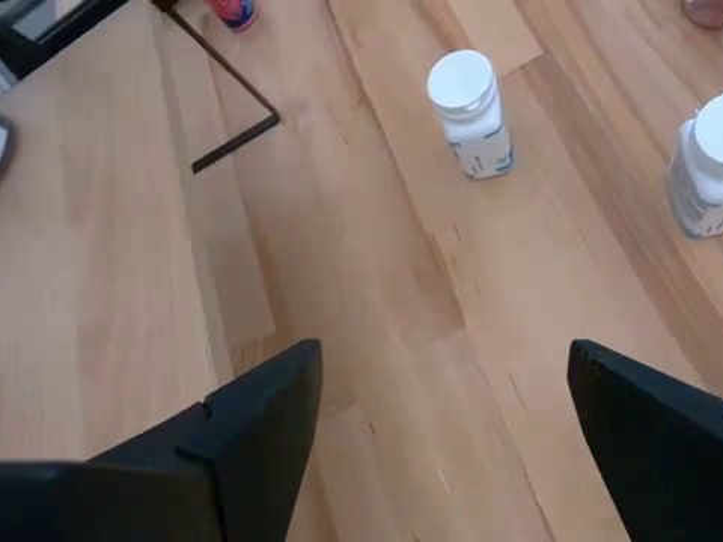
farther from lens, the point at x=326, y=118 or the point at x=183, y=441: point at x=326, y=118
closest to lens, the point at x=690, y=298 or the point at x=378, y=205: point at x=690, y=298
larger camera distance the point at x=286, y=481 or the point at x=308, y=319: point at x=308, y=319
